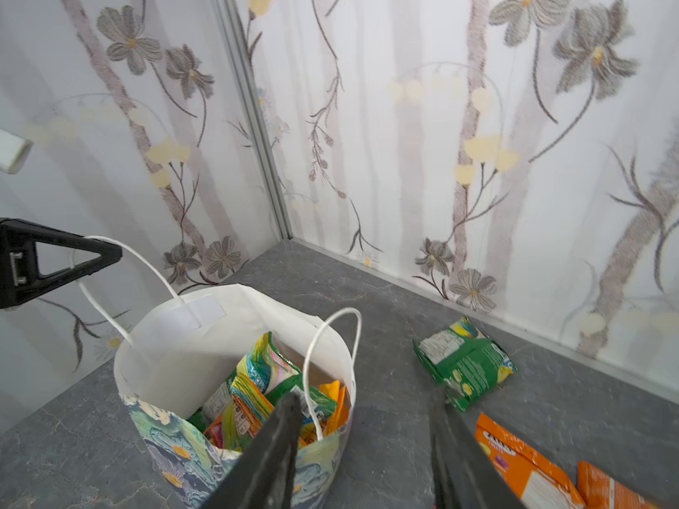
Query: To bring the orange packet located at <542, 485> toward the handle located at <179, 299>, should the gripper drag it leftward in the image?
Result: yes
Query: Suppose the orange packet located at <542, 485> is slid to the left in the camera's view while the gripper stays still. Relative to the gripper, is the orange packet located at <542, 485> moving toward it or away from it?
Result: toward it
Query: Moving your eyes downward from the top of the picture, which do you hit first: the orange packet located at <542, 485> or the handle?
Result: the handle
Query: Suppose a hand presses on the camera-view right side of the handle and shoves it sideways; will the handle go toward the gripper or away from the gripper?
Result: away from the gripper
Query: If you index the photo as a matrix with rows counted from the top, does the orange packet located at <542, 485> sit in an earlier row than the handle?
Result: no
